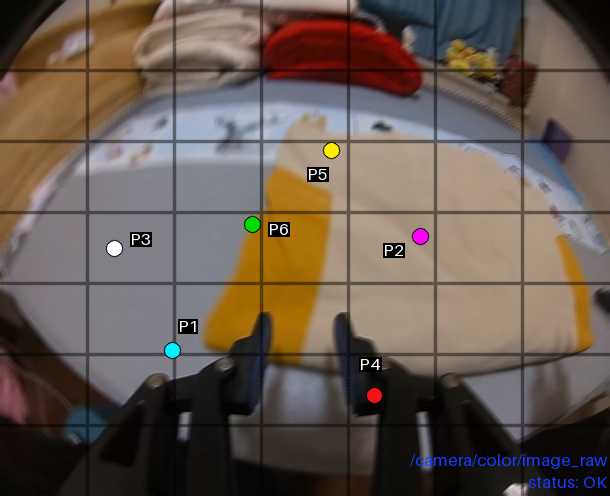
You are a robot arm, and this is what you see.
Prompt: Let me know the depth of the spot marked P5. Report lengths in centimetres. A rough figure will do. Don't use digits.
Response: Thirty-four centimetres

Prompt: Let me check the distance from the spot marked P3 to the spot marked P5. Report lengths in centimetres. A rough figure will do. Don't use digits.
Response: Thirty-six centimetres

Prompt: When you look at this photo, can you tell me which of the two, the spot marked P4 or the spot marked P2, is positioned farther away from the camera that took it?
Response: The spot marked P2

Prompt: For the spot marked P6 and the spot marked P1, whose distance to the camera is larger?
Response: The spot marked P6

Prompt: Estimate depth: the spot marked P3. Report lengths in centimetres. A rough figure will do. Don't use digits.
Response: Twenty-six centimetres

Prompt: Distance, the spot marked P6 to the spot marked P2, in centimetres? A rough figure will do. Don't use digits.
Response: Twenty centimetres

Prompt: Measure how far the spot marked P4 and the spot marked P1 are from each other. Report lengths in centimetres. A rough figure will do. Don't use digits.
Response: Twenty centimetres

